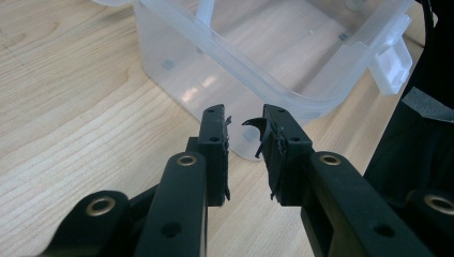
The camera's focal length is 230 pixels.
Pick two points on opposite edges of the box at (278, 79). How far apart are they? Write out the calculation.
Physical size ≈ 24.8 cm
Opposite edges: (154, 79), (405, 79)
Size in pixels = 405 - 154 = 251 px
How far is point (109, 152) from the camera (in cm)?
19.9
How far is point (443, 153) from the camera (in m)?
0.296
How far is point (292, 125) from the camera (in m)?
0.094
